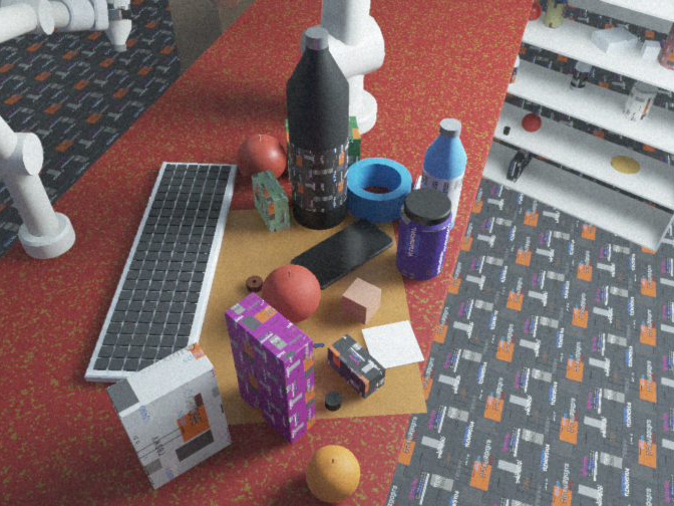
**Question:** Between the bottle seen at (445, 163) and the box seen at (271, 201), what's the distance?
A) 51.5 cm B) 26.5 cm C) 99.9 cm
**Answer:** B

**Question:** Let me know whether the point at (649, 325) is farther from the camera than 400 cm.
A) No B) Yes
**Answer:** A

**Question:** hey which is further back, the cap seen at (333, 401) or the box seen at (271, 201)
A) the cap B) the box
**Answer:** B

